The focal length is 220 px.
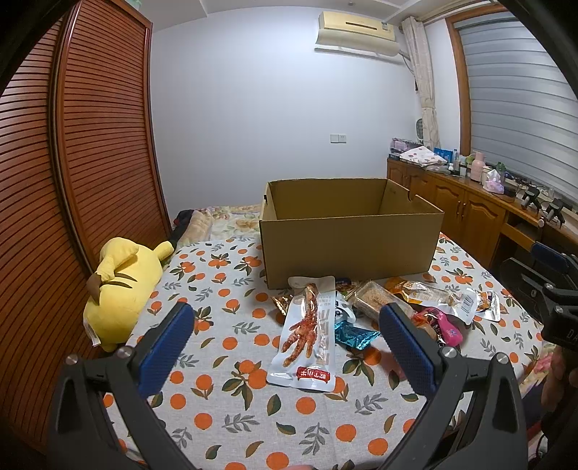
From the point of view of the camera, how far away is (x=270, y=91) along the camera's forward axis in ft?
5.77

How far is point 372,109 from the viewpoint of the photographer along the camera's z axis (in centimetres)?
191.2

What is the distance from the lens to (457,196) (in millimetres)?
1246

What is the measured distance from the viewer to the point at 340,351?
0.24 meters

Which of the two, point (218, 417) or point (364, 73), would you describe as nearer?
point (218, 417)

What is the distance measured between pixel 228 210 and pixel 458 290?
137.4 centimetres

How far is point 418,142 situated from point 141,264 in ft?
8.89

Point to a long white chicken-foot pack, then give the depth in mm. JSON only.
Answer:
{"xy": [309, 334], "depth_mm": 250}

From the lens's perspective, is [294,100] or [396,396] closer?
[396,396]

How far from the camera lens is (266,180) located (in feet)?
7.14

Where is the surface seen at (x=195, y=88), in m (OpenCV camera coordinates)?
(-0.881, -1.455, 1.632)

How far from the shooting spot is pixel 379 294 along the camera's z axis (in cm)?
29.3

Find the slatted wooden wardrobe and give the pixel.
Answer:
(72, 162)

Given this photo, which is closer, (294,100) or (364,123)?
(294,100)

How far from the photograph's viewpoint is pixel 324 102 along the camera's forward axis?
1.86 m

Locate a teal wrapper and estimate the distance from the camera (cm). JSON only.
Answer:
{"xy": [356, 334], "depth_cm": 24.3}

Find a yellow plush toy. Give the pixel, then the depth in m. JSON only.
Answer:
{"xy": [119, 278], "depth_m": 0.473}

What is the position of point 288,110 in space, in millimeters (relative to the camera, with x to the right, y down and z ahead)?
(6, -1241, 1866)

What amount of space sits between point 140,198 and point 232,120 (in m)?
1.32

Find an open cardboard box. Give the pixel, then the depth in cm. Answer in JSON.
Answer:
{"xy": [350, 249], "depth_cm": 32.4}

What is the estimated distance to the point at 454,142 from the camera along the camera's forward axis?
1496 mm

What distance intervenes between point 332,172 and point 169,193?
1.73 m
